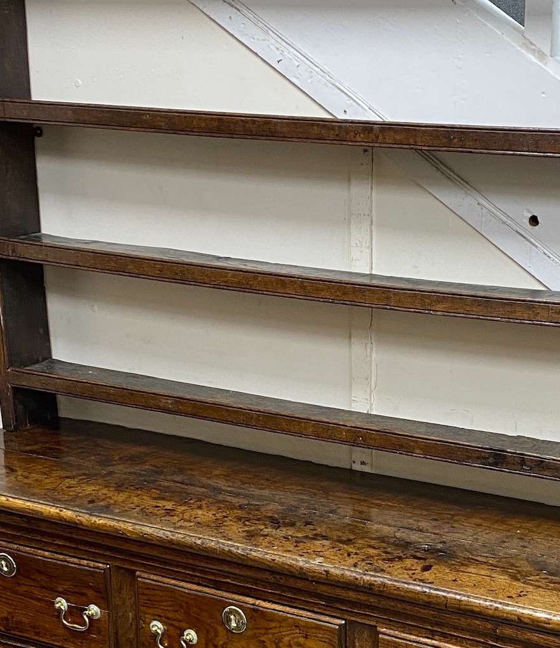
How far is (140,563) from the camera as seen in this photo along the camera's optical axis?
6.79 ft

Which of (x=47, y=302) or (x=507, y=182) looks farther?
(x=47, y=302)

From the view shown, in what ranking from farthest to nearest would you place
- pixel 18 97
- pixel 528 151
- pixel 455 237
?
pixel 18 97
pixel 455 237
pixel 528 151

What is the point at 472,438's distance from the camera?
2064mm

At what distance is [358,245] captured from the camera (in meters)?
2.27

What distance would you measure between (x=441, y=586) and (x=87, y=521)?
0.65 metres

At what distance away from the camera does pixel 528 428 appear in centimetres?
215

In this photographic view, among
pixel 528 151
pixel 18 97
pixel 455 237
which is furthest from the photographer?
pixel 18 97

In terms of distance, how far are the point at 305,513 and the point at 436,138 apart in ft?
2.19

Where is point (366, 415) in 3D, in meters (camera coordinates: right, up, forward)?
(0.16, -0.17, 2.22)

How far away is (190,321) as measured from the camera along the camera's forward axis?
8.21 feet

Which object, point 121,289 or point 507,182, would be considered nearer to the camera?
point 507,182

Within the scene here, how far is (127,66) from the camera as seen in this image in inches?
96.8

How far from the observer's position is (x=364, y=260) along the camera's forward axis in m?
2.26

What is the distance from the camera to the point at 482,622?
1733 millimetres

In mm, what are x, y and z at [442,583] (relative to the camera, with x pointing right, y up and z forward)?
(241, -386, 1773)

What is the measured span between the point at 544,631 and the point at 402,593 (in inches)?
8.8

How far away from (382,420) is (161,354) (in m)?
0.60

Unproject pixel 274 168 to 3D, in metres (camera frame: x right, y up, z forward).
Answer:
(-0.01, 0.29, 2.33)

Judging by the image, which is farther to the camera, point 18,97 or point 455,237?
point 18,97

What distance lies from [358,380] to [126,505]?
0.50 metres

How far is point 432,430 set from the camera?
2.10 m

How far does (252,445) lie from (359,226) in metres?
0.52
